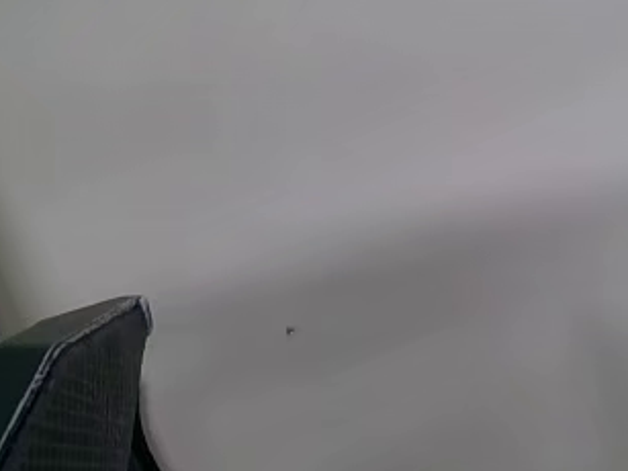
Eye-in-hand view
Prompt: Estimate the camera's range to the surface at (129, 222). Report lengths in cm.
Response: 16.0 cm

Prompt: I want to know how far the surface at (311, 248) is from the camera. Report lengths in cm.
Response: 15.9 cm

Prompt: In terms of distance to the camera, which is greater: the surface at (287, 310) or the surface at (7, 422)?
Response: the surface at (287, 310)

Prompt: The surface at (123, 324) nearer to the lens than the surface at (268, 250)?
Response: yes

